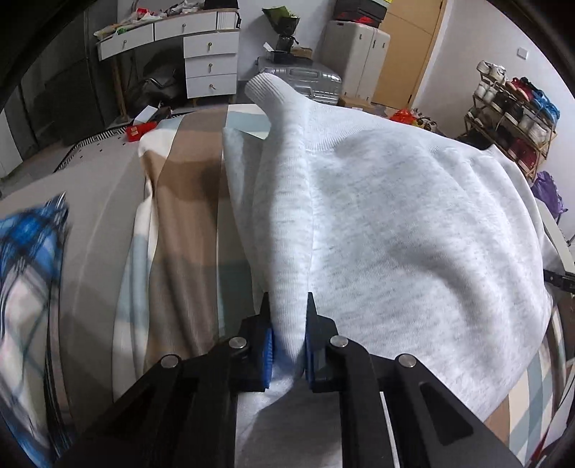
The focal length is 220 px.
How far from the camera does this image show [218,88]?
116.0 cm

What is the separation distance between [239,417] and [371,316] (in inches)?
3.17

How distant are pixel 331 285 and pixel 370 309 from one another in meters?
0.025

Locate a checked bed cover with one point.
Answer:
[187,216]

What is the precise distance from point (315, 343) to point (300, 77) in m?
1.364

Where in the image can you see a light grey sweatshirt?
(395,223)

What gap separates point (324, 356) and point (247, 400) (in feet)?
0.131

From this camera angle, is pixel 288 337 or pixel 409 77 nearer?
pixel 288 337

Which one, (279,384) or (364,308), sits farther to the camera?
(364,308)

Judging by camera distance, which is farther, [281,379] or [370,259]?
[370,259]

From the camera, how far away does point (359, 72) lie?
3.779 feet

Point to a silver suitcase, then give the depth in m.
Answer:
[313,79], 1.011 m

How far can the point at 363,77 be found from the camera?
119.8 centimetres

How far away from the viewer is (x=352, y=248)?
0.409 feet

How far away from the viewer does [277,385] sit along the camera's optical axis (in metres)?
0.081

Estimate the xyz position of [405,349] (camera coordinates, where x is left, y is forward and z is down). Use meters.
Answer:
(-0.061, 0.095, 0.052)

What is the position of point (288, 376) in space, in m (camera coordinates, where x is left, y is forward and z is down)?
(0.000, 0.082, 0.053)

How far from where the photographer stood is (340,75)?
3.852 ft

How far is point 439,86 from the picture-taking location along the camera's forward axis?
1314mm

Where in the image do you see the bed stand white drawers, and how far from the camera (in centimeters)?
(212, 68), 101.8 centimeters

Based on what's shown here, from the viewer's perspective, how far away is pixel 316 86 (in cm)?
105.8

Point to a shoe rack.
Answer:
(514, 118)
